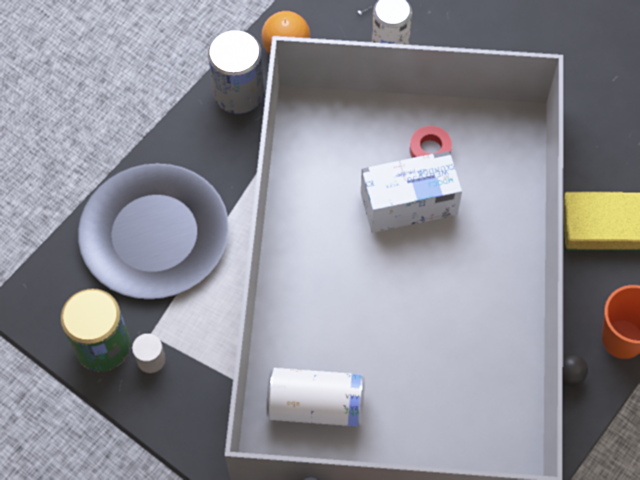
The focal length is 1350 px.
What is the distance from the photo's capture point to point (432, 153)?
191.7cm

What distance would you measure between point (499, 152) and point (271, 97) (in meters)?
0.34

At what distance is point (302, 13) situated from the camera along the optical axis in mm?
2026

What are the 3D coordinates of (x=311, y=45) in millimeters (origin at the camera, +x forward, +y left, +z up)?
(1868, 12, 270)

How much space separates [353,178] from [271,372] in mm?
334

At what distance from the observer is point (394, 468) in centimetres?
159.8

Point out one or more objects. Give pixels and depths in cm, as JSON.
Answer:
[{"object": "plate", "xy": [153, 231], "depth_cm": 186.4}, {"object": "can", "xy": [315, 397], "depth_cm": 169.2}]

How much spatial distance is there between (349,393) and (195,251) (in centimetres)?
31.4

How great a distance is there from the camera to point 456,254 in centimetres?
184.8

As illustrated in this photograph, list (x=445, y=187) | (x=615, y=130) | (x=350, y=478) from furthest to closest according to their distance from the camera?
(x=615, y=130)
(x=445, y=187)
(x=350, y=478)

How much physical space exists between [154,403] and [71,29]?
147.7cm

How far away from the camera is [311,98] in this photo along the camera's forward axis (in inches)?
77.08

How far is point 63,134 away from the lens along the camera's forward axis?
2.90 m

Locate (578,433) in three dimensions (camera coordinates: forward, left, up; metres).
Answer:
(1.740, -0.334, -0.250)

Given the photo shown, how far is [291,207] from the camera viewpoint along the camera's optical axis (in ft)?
6.17

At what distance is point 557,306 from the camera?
5.554ft

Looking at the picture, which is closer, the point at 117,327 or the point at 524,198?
the point at 117,327

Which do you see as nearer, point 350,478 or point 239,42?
point 350,478
